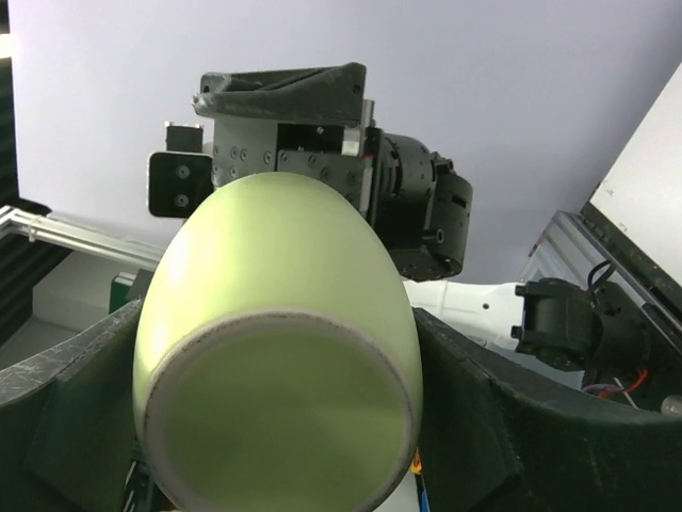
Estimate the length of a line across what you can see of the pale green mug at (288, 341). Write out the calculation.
Real size ≈ 6.0 cm
Edges: (136, 341), (417, 341)
Size in pixels = 417 − 136 = 281 px
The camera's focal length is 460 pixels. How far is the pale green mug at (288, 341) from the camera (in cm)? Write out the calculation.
Distance from the camera = focal length × real size ÷ size in pixels = 460 × 6.0 ÷ 281 = 9.8 cm
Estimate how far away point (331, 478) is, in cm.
9.9
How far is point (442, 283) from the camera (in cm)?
52.7
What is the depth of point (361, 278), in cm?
10.0
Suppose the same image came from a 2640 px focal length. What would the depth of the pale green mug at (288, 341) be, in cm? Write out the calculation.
Distance from the camera = focal length × real size ÷ size in pixels = 2640 × 6.0 ÷ 281 = 56.4 cm
